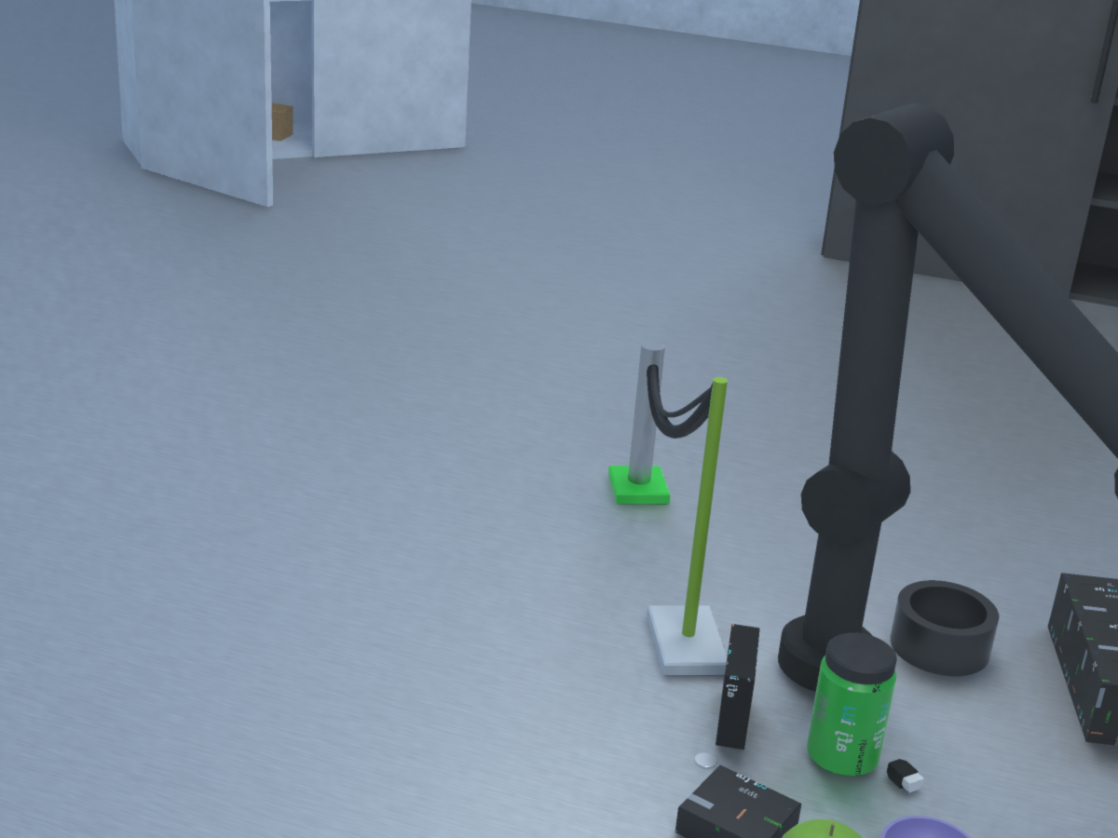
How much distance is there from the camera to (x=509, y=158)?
116.23 inches

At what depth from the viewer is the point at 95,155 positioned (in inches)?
110.04

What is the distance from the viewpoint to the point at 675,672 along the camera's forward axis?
1.450 meters

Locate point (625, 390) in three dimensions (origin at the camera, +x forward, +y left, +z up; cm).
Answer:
(202.8, -8.9, 3.8)

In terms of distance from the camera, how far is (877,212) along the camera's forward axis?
1.263m

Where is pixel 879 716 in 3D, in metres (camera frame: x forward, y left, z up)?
(1.306, -0.277, -0.257)

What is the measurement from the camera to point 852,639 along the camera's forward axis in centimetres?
132.4

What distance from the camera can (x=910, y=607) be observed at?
1502 mm

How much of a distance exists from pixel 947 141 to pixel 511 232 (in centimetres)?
136.9

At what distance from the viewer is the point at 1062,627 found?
1.519 metres

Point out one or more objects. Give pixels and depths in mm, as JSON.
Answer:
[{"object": "box", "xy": [738, 686], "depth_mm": 1330}]

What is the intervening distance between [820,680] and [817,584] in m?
0.129

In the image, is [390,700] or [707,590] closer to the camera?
[390,700]

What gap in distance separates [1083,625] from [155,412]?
1109 mm

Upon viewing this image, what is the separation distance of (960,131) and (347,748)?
1.541 metres

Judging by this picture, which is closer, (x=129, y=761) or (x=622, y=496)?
(x=129, y=761)

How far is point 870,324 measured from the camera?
1301mm

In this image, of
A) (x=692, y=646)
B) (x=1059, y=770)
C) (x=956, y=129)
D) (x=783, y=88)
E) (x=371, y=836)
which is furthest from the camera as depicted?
(x=783, y=88)
